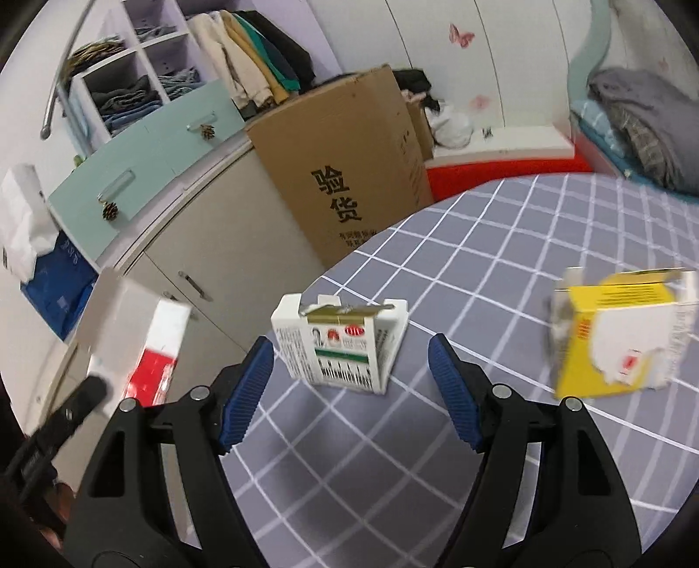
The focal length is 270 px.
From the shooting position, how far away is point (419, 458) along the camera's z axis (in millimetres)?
111

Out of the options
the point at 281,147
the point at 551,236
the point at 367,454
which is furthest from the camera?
the point at 281,147

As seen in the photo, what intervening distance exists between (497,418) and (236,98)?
110.1 cm

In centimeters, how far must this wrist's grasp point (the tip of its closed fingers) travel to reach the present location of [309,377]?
5.8

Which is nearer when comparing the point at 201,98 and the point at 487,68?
the point at 201,98

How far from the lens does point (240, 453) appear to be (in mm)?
143

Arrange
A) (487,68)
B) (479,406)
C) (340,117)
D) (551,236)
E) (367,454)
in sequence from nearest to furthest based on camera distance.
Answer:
(479,406)
(367,454)
(551,236)
(340,117)
(487,68)

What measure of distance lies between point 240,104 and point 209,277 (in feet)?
2.13

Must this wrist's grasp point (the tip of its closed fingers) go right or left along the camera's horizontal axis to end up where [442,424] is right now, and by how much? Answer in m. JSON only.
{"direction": "right", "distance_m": 0.047}

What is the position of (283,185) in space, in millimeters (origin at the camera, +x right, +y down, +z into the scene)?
(-236, -289, 891)

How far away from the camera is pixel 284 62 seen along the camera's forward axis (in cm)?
79.5

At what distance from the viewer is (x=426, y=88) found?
0.95 metres

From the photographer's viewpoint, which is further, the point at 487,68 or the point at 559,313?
the point at 487,68

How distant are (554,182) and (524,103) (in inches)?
46.08

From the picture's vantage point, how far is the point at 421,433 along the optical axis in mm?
121

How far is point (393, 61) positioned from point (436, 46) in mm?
223

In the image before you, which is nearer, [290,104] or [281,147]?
[290,104]

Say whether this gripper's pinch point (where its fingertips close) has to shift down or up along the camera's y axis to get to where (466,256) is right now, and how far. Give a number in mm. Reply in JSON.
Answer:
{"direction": "up", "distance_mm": 46}

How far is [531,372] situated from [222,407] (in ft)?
0.49

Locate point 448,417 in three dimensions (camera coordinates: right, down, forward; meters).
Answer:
(0.052, 0.079, 0.121)

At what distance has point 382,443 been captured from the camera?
4.89 inches

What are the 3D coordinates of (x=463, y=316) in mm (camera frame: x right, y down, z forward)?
(72, 30, 161)

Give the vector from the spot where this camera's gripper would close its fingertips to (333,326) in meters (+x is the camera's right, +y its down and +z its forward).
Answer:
(-0.011, -0.005, 0.015)

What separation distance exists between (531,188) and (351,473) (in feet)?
0.92

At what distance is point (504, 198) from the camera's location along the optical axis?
0.22m

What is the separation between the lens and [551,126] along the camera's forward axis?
90.5 centimetres

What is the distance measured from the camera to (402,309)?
183 millimetres
